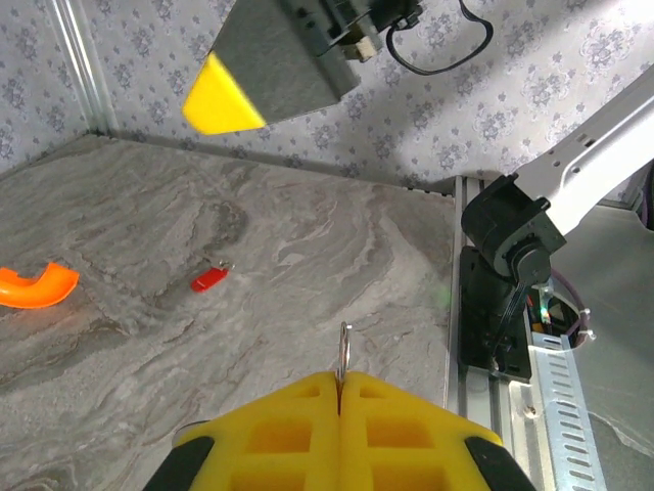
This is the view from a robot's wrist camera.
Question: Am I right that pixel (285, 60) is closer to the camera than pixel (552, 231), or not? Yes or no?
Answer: yes

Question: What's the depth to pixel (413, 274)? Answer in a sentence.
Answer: Pixel (413, 274) sits about 50.7cm away.

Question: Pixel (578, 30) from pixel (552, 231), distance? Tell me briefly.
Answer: Estimated: 37.4cm.

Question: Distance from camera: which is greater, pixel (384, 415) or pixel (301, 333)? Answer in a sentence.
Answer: I think pixel (301, 333).

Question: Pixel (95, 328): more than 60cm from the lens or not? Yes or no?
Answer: no

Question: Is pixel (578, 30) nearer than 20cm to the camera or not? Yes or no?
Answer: no

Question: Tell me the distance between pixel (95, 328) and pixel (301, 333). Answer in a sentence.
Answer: It comes to 21.6cm.

